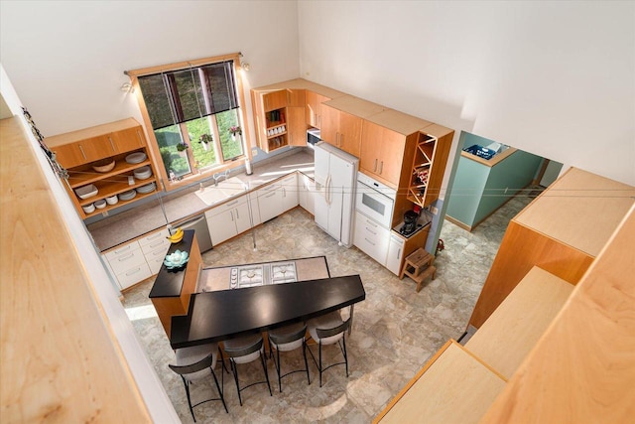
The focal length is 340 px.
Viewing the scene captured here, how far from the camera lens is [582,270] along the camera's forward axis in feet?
8.62

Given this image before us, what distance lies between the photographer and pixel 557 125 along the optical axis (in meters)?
3.35

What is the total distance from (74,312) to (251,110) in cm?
561

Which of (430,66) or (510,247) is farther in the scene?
(430,66)

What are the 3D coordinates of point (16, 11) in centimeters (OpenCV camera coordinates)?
(-310, -206, 345)

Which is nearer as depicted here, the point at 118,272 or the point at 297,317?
the point at 297,317

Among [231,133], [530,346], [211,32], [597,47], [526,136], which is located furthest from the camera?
[231,133]

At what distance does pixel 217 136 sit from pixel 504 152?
483 cm

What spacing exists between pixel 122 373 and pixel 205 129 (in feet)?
17.9

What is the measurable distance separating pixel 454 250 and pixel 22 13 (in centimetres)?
647

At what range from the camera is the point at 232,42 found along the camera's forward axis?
5.04 metres

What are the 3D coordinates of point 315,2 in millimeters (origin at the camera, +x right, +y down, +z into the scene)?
(-38, -3231, 5176)

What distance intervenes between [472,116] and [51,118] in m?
5.06

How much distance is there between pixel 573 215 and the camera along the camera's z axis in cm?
294

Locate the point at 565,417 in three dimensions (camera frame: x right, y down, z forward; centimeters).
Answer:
(49, 40, 66)

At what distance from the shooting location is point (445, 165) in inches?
177

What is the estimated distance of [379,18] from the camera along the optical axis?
14.5ft

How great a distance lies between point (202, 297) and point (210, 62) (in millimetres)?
3371

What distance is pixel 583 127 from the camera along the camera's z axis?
3195mm

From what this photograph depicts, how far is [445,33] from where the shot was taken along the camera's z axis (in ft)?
12.6

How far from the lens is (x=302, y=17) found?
5.51 meters

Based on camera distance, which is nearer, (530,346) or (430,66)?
(530,346)

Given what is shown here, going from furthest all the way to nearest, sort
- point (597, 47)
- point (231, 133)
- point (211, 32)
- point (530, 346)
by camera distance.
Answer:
point (231, 133)
point (211, 32)
point (597, 47)
point (530, 346)
